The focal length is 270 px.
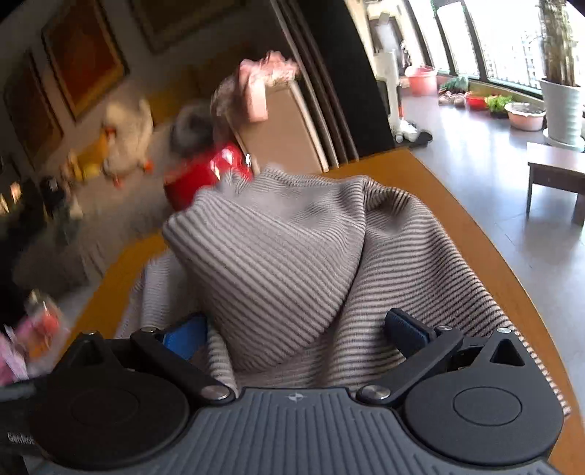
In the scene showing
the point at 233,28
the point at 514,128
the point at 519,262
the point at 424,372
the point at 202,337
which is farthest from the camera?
the point at 514,128

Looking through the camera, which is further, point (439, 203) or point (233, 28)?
point (233, 28)

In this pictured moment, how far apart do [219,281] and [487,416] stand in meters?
0.12

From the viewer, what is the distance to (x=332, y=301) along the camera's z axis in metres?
0.15

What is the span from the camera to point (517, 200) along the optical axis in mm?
1025

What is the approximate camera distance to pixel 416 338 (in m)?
0.10

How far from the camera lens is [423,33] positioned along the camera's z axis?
2.55 m

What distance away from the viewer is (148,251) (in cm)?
33.9

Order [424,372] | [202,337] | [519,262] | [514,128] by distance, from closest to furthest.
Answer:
[424,372], [202,337], [519,262], [514,128]

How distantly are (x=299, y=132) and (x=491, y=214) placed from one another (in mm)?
926

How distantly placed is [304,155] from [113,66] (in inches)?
68.34

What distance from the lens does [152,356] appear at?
0.230 feet

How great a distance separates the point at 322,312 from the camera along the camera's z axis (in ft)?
0.48

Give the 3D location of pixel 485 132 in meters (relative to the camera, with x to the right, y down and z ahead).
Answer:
(1.554, -0.950, 1.692)

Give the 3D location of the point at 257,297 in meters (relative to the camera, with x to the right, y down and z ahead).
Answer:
(-0.019, 0.024, 0.132)

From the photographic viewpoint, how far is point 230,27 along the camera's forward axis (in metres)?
1.20

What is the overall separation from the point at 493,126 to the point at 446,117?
50.5 cm

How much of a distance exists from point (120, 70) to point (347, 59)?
1584 mm

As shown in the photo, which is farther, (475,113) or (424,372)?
(475,113)

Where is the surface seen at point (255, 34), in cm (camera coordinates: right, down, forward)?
(-23.6, -125.2, 122.5)

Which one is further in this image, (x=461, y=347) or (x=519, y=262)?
(x=519, y=262)

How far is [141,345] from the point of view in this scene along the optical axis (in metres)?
0.07

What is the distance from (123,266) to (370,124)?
1.20 meters
